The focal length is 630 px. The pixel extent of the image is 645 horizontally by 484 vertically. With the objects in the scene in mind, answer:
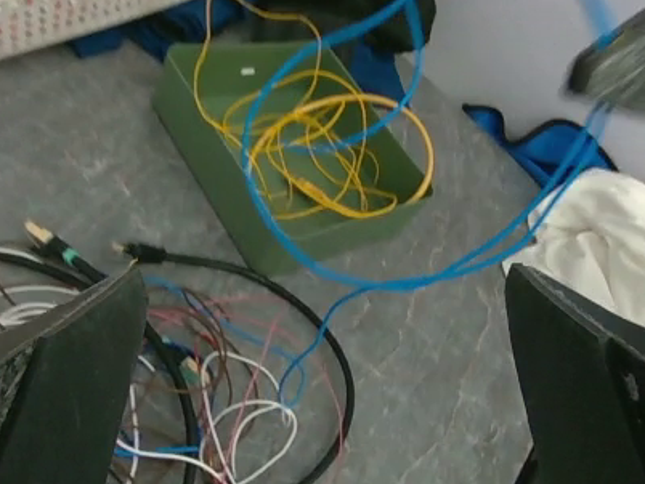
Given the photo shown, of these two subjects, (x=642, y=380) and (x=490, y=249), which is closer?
(x=642, y=380)

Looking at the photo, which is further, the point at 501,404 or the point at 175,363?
the point at 501,404

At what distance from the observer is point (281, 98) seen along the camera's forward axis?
2.058 feet

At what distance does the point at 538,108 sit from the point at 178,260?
0.532m

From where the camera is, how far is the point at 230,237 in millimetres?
509

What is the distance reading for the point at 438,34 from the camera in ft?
2.685

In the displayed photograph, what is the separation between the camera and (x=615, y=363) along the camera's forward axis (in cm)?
9.4

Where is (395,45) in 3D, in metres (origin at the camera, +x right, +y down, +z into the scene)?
(0.084, -0.226, 0.710)

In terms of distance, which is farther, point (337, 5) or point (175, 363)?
point (337, 5)

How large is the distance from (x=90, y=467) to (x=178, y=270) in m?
0.358

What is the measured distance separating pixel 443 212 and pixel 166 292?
0.322 meters

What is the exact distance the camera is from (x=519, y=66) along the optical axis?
77.8cm

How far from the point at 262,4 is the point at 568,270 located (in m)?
0.420

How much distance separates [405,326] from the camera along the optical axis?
0.541m

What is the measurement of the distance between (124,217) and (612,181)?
0.542 meters

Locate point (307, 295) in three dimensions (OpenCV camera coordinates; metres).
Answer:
(-0.012, 0.043, 0.511)

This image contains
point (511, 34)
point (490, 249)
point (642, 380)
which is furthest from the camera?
point (511, 34)

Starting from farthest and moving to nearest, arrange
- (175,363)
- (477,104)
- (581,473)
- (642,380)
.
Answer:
(477,104)
(175,363)
(581,473)
(642,380)

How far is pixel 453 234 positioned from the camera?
64.4 centimetres

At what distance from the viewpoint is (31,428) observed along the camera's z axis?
0.095m

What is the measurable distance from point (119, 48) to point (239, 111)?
124 millimetres

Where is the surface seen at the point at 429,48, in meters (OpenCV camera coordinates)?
(0.144, -0.262, 0.835)

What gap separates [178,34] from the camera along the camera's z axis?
583 millimetres
